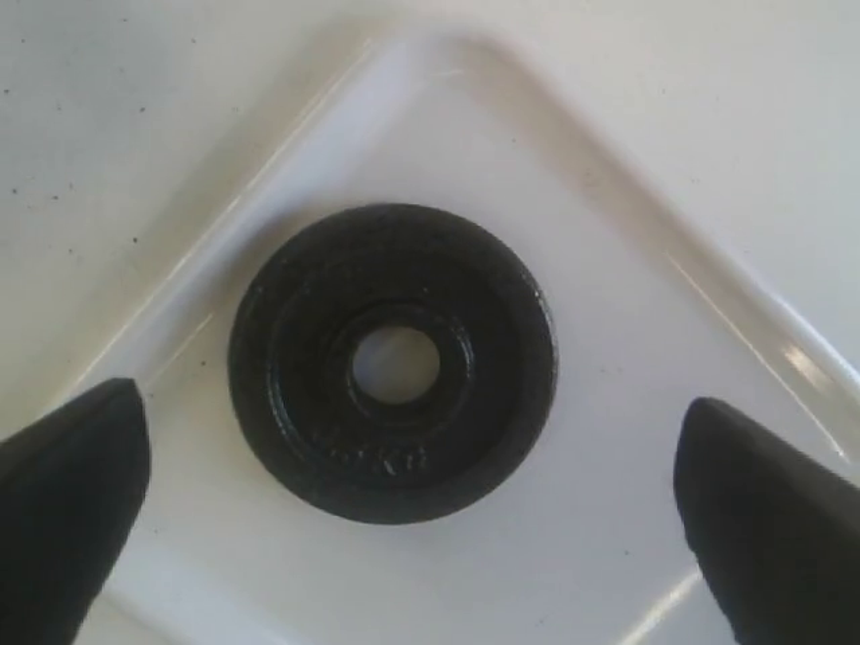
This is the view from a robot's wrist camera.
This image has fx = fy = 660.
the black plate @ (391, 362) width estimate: 8.4 centimetres
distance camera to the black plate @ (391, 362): 17.9 centimetres
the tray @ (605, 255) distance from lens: 18.6 centimetres
